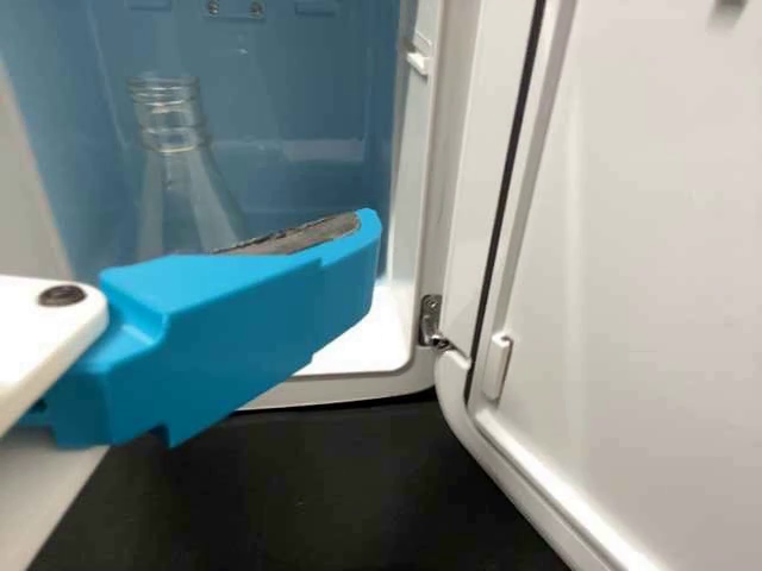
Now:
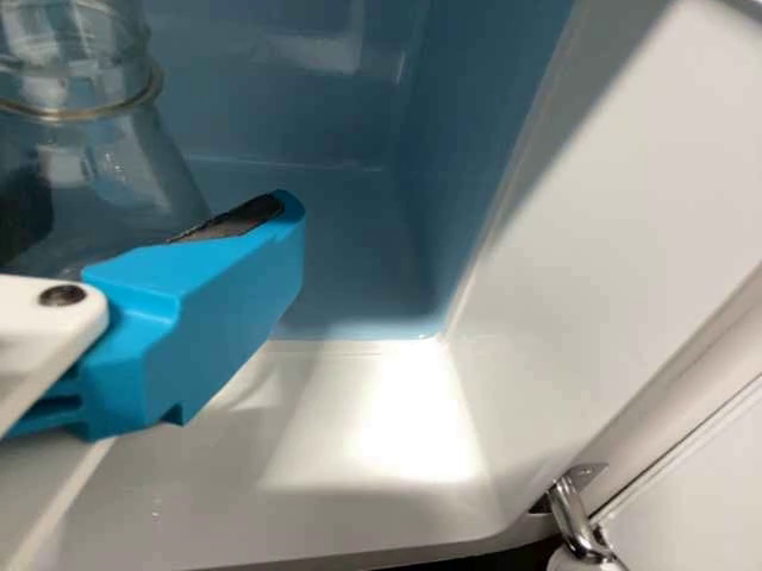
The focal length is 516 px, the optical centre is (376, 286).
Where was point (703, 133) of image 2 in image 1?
[422, 120]
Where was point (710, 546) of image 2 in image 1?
[469, 305]
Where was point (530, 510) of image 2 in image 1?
[419, 343]
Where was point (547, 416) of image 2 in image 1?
[413, 279]
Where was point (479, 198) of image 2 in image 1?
[392, 193]
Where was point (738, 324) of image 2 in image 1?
[445, 190]
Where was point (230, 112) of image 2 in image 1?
[266, 180]
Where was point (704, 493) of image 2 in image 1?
[461, 278]
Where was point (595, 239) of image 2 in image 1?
[413, 181]
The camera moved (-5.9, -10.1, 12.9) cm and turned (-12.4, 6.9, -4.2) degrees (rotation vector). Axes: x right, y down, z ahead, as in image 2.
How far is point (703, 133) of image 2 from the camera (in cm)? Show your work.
Same point in image 1: (422, 120)
Lens distortion: small
With the camera's turn undone = (422, 120) rotated by (12.4, -6.9, 4.2) degrees = (379, -11)
Disparity in x = 379 − 703 = -324 px
Pixels from centre = 379 − 376 = 3 px
Depth = (focal length × move right − pixels from centre × move ahead) / disparity = (516 × (-5.9) − 3 × 12.9) / (-324) = (-3044.4 − 38.7) / (-324) = -3083.1 / (-324) = 9.5 cm
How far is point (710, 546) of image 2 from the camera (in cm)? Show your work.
Same point in image 1: (469, 305)
Lens distortion: small
With the camera's turn undone = (469, 305) rotated by (12.4, -6.9, 4.2) degrees = (409, 197)
Disparity in y = 197 − 546 = -349 px
Pixels from centre = 197 − 286 = -89 px
Depth = (focal length × move down − pixels from centre × move ahead) / disparity = (516 × (-10.1) − (-89) × 12.9) / (-349) = (-5211.6 − (-1148.1)) / (-349) = -4063.5 / (-349) = 11.6 cm
